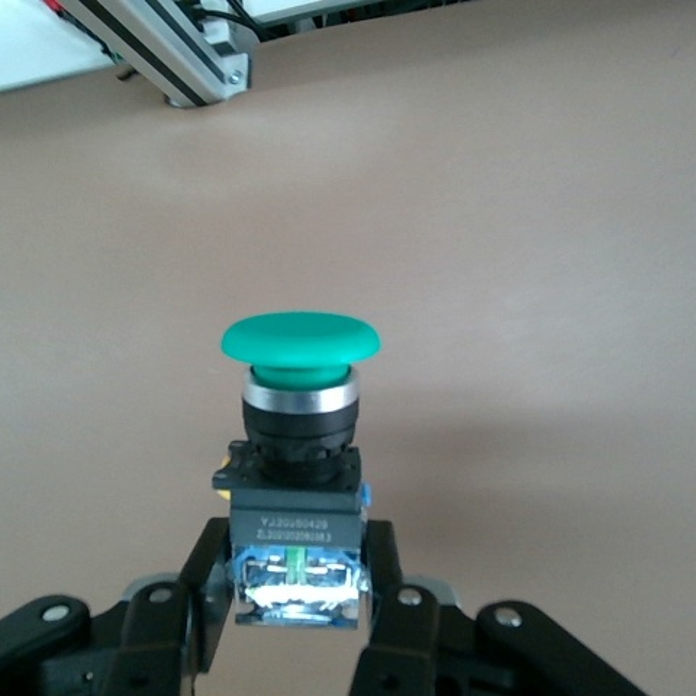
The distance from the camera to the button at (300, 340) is 13.2 cm.
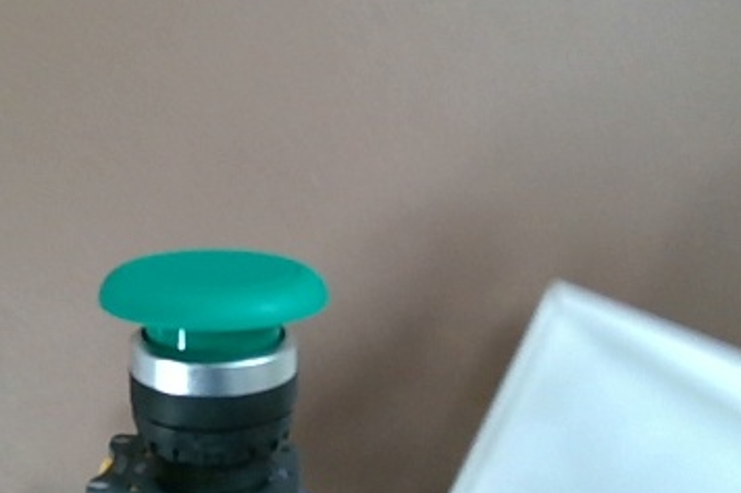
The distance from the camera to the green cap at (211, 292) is 13.2 cm.
